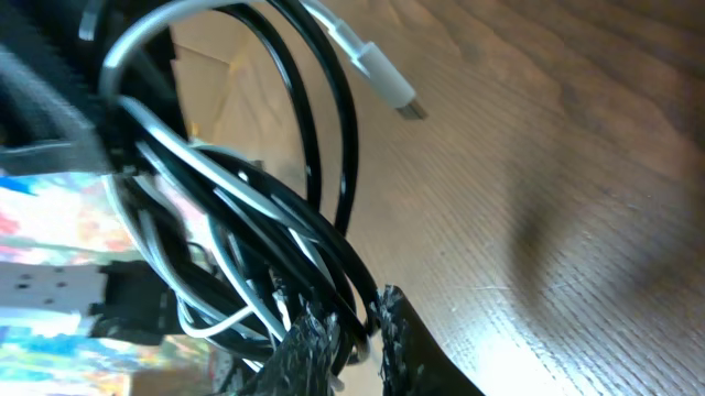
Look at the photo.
Q: please estimate depth for point 60,94
Use cm. A rough figure will do.
A: 8
Q: What's the distance to point 653,54 from the camera position (cm)? A rough figure will do.
A: 14
Q: Let me check the distance from point 272,63 to point 60,94. Use cm. A rough figure will do.
A: 56
Q: Farther one, point 535,235 or point 272,63?
A: point 272,63
